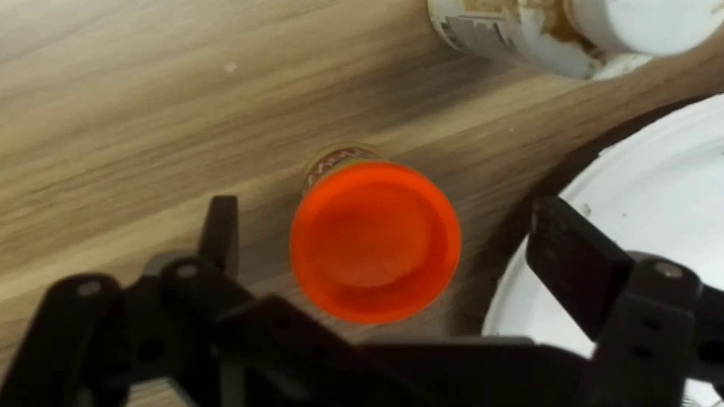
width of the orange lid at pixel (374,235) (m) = 0.051
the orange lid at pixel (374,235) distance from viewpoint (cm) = 16.5
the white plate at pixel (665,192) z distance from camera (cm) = 22.0
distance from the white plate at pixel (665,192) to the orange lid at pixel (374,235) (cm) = 13.6
